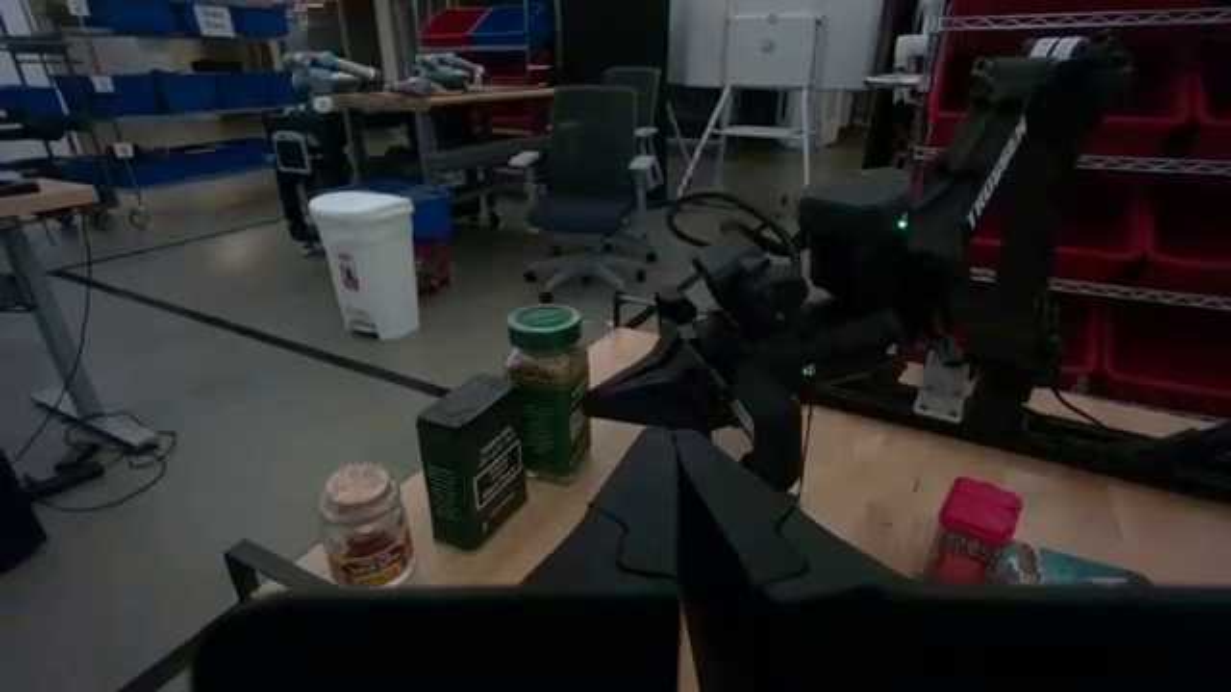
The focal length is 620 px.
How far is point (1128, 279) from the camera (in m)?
1.717
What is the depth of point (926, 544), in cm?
55.0
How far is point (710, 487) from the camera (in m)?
0.082
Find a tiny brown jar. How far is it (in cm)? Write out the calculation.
Pixel: (362, 527)
Opposite edges: (323, 527), (409, 522)
Apparent span = sqrt((409 - 323)^2 + (527 - 522)^2) = 86 px
True span ≈ 4.1 cm
Depth = focal length * true span / apparent span = 620 * 4.1 / 86 = 29.6 cm
